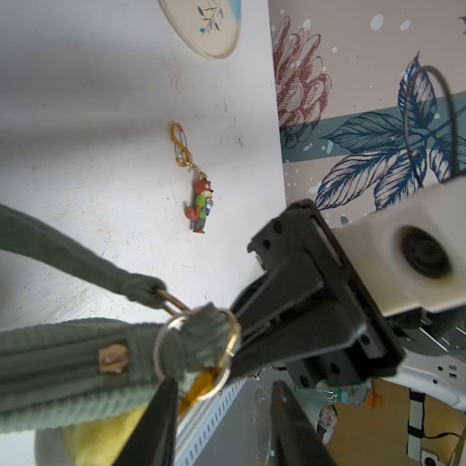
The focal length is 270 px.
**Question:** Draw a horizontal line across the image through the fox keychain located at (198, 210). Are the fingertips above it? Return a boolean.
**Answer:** False

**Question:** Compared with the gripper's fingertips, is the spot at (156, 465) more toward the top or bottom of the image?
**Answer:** Bottom

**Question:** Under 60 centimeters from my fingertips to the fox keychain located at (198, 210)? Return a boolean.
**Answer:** True

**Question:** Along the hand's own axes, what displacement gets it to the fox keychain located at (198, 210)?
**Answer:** 4.1 centimeters to the left, 5.5 centimeters down, 29.7 centimeters forward

